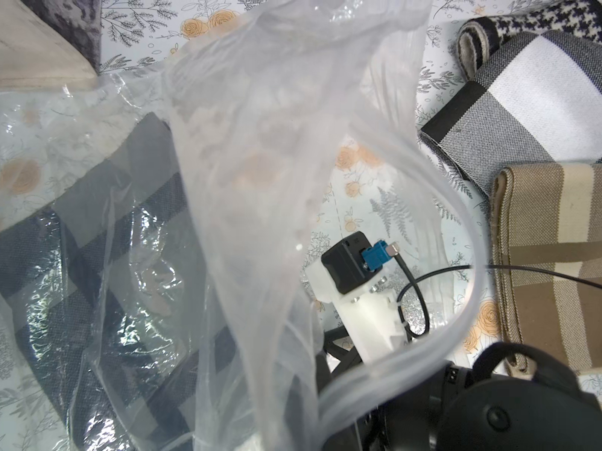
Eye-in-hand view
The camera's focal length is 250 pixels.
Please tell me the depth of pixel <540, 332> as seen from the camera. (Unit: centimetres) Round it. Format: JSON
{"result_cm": 28}
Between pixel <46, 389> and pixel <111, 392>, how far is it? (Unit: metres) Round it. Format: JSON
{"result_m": 0.08}
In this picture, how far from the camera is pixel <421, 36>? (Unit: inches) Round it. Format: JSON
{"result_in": 14}
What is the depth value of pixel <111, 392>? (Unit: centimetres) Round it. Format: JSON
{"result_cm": 24}
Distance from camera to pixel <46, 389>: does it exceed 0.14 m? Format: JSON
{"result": true}
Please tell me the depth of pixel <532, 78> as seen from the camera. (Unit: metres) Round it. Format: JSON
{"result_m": 0.28}
